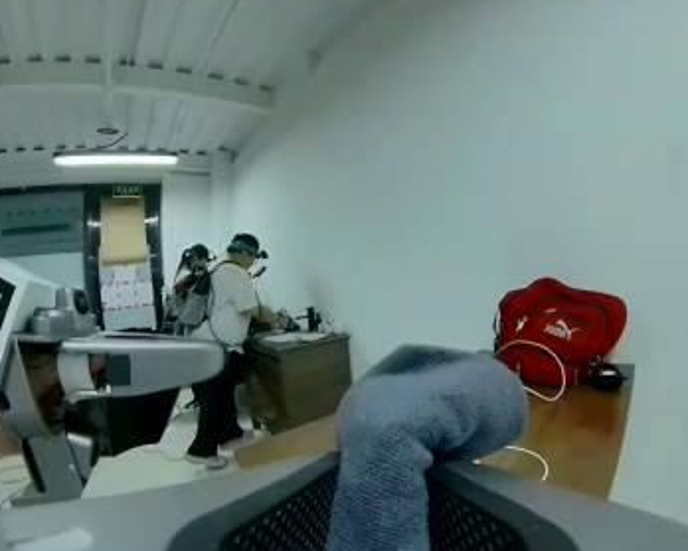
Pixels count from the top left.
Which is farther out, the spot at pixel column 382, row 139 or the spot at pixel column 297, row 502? The more distant is the spot at pixel column 382, row 139.
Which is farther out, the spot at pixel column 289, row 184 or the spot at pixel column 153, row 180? The more distant is the spot at pixel column 153, row 180.
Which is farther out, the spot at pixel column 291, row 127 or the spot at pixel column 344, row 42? The more distant is the spot at pixel column 291, row 127.
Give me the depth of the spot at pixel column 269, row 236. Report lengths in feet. Maybe 9.0 ft.
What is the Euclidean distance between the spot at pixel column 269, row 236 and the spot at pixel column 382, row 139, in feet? They're about 4.9 ft apart.
